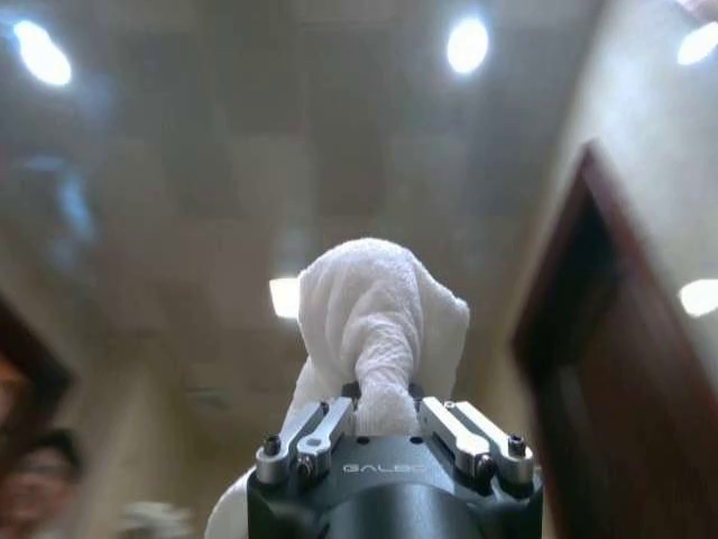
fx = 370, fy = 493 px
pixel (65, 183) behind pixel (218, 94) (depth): 0.18 m
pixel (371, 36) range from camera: 1.03 m
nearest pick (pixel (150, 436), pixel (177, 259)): Pixel (177, 259)
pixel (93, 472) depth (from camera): 1.58 m
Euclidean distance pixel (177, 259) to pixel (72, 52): 0.63 m
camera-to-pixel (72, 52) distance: 1.06 m
